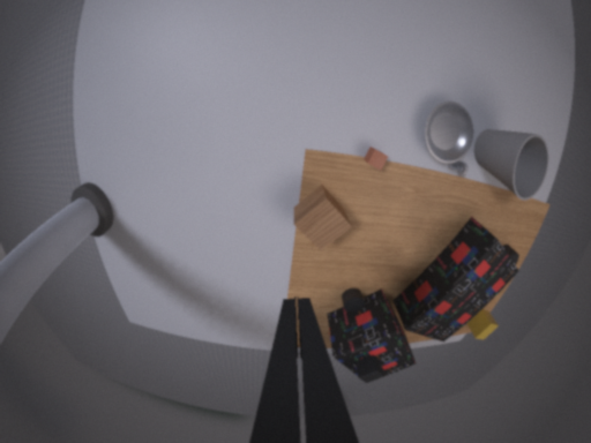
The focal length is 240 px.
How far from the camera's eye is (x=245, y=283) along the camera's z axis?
35.8 cm

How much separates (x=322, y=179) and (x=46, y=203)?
2.388 meters

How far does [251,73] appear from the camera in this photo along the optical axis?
8.61 inches

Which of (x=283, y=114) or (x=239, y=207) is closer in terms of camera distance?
(x=283, y=114)

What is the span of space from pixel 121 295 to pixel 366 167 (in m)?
0.514

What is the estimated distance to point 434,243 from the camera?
12.89 inches

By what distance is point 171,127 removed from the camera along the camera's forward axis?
243mm

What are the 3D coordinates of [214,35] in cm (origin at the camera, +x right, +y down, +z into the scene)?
(-9.0, -20.6, 19.4)

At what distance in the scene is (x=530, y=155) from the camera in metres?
0.194

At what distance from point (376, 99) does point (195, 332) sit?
1.704 ft

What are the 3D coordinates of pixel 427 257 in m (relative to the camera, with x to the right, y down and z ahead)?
(0.215, 0.059, 0.340)

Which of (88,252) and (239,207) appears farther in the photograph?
(88,252)

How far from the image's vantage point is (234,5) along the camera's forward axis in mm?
177

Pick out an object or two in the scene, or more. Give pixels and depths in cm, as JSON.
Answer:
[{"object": "bolt", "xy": [459, 167], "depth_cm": 25.6}, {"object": "block", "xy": [321, 217], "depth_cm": 25.1}, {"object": "cap", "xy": [352, 299], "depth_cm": 34.6}, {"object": "cup", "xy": [505, 156], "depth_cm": 18.9}, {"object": "bowl", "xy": [449, 132], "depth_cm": 24.3}, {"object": "box", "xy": [369, 336], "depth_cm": 30.8}]

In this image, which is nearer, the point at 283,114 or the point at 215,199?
the point at 283,114

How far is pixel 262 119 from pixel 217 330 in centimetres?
39.5

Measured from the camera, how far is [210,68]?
213mm

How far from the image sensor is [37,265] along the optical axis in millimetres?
149
